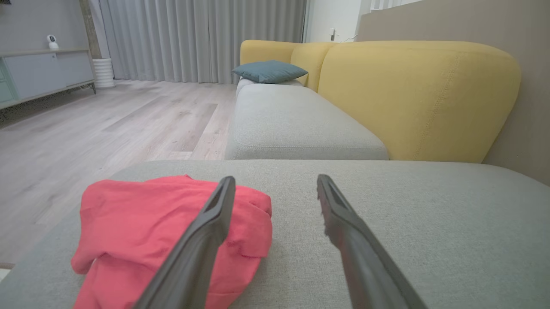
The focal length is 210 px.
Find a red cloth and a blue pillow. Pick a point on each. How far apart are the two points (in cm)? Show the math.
Red cloth: at (138, 215), depth ~ 20.8 cm
Blue pillow: at (266, 72), depth ~ 162.1 cm
Offset in the image plane ~ 76.5 cm
Depth offset = 162.1 - 20.8 = 141.3 cm
Straight-line distance = sqrt(offset in the image plane**2 + depth offset**2) = sqrt(76.5**2 + 141.3**2) = 160.7 cm
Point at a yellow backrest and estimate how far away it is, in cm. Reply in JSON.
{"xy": [428, 91], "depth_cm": 61.7}
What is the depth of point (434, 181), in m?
0.437
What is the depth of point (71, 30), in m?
2.385
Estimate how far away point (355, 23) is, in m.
1.651
